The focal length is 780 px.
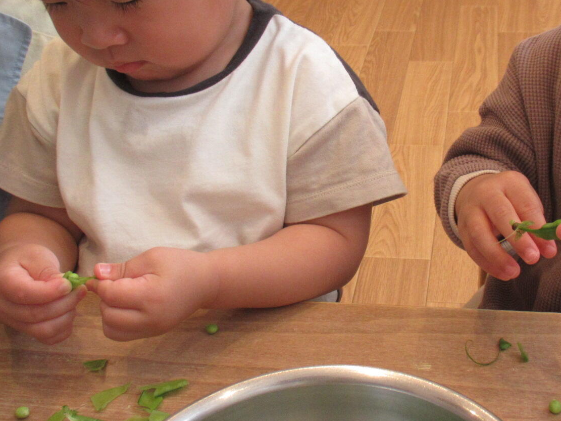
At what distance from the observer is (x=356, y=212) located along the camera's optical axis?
3.17 ft

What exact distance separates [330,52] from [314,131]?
130mm

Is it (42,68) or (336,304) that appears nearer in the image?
(336,304)

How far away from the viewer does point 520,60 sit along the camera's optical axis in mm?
1028

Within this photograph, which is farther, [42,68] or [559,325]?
[42,68]

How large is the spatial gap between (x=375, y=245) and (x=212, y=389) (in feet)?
4.80

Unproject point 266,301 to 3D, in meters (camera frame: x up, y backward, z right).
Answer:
(-0.09, -0.81, -0.01)

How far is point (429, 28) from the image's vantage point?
310cm

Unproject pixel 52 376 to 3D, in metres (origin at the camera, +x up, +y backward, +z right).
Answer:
(-0.16, -0.77, -0.21)

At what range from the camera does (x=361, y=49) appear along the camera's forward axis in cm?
299

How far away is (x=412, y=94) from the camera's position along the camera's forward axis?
2.69 metres

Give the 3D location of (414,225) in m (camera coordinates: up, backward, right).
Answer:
(-0.04, -2.19, 0.38)

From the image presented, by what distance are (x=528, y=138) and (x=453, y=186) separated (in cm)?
15

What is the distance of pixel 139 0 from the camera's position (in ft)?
2.70

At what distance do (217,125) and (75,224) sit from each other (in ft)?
0.83

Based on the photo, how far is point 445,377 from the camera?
27.2 inches

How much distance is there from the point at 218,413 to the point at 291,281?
261 mm

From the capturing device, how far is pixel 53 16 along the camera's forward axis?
33.9 inches

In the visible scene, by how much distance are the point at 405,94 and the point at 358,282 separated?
2.97 feet

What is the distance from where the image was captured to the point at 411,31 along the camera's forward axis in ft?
10.2

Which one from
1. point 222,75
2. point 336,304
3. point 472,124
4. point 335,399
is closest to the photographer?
point 335,399

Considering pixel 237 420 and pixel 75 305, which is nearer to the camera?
pixel 237 420

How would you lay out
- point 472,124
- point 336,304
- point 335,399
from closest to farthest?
point 335,399, point 336,304, point 472,124
